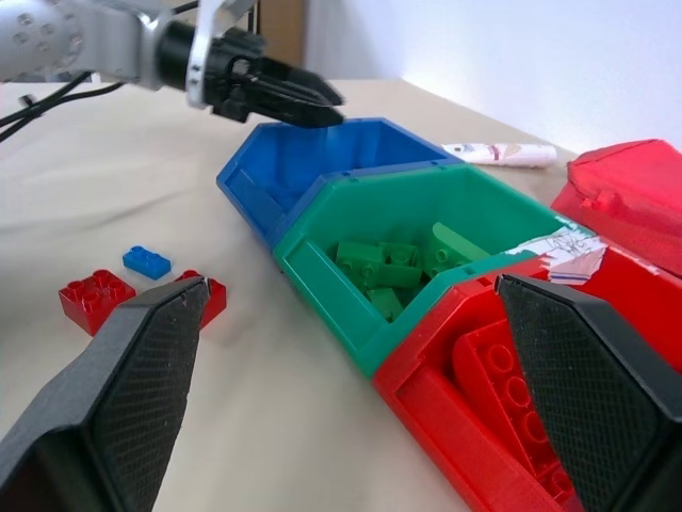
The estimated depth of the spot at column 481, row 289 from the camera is 203 mm.
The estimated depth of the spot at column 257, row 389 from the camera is 229 mm.
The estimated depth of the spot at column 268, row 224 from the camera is 303 mm.
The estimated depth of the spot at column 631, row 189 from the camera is 396 mm.
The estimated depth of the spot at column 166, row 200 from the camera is 380 mm.
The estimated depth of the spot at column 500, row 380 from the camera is 185 mm.
